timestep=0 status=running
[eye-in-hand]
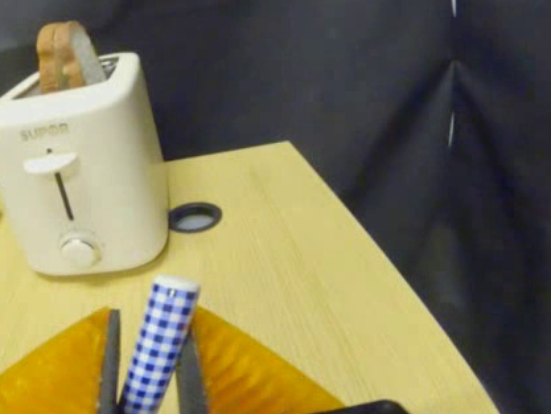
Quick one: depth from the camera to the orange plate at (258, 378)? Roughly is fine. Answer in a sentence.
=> It's 10 centimetres away.
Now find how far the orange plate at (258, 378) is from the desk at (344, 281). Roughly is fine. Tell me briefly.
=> Best guess: 22 centimetres.
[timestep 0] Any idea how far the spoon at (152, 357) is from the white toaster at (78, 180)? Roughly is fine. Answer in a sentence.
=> I'd say 21 centimetres.
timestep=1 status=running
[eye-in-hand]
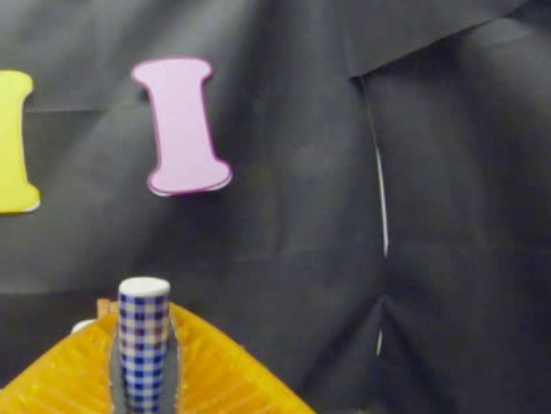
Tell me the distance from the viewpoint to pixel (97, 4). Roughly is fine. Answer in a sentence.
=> That's 75 centimetres.
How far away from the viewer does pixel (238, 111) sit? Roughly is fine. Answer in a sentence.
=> I'd say 87 centimetres.
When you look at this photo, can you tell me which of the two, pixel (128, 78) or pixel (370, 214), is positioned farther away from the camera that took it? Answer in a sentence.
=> Pixel (370, 214) sits farther back.
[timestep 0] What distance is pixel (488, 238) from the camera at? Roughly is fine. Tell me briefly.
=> Roughly 73 centimetres.
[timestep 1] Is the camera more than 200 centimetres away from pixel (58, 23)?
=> No.
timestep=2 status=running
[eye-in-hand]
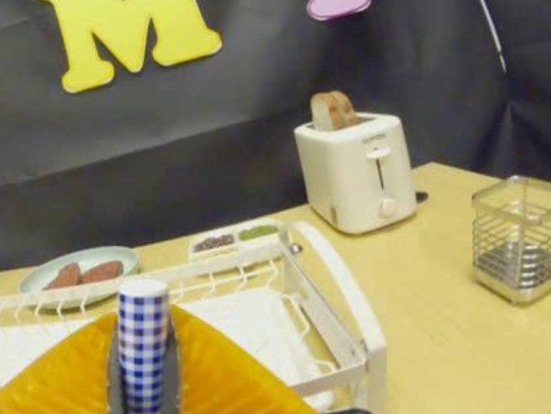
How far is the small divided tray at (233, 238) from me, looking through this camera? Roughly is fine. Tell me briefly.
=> Approximately 73 centimetres.
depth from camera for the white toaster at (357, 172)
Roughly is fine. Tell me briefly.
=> Approximately 58 centimetres.
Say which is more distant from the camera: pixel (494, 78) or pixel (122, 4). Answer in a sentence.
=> I think pixel (494, 78).
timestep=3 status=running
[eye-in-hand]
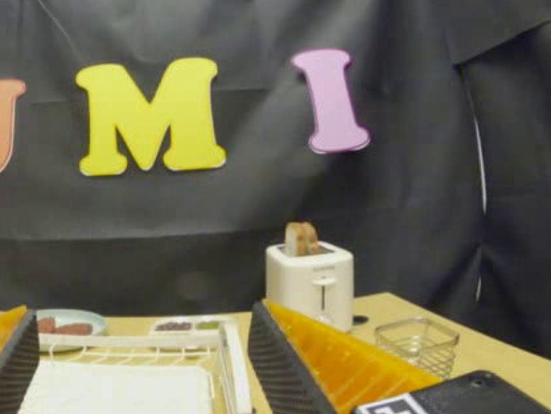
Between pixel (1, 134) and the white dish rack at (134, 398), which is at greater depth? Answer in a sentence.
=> Pixel (1, 134) is the farther one.
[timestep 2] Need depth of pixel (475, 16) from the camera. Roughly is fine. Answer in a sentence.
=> The camera is 93 centimetres from pixel (475, 16).
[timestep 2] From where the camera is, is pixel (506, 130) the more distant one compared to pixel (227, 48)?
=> Yes.
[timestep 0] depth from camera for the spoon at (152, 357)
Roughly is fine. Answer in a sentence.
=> It's 11 centimetres away.
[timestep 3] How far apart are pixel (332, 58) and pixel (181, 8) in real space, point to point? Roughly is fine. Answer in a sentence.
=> My estimate is 43 centimetres.
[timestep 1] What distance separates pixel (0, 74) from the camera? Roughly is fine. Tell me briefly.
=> 65 centimetres from the camera.
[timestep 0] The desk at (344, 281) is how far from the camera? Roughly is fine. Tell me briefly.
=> About 32 centimetres.
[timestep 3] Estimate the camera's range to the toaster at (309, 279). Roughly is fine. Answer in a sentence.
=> I'd say 68 centimetres.
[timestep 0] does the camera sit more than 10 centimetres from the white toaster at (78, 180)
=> Yes.
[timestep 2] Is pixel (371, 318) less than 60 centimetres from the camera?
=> Yes.
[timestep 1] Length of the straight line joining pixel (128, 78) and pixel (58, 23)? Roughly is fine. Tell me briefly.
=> ~21 centimetres
